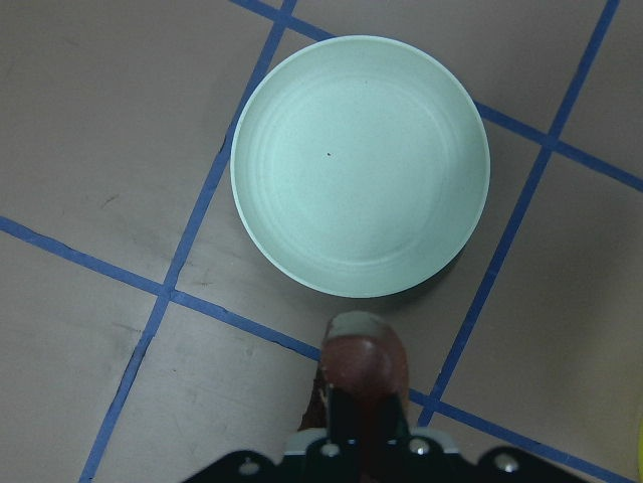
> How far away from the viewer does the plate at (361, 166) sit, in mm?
376 mm
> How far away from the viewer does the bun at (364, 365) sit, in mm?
145 mm
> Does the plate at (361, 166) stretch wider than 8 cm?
Yes
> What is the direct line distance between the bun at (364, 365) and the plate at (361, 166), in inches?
9.9 in
